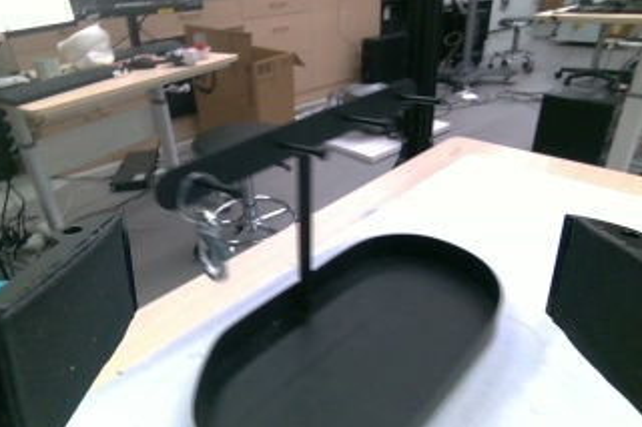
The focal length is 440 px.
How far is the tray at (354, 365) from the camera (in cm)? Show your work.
Physical span: about 21.0 cm
Edge pixels: (219, 340), (488, 340)
Span in pixels = 488 - 219 = 269 px
Distance from the camera = focal length * physical span / span in pixels = 440 * 21.0 / 269 = 34.3 cm
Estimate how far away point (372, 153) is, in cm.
228.9
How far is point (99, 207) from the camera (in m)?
2.02
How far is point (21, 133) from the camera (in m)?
1.46
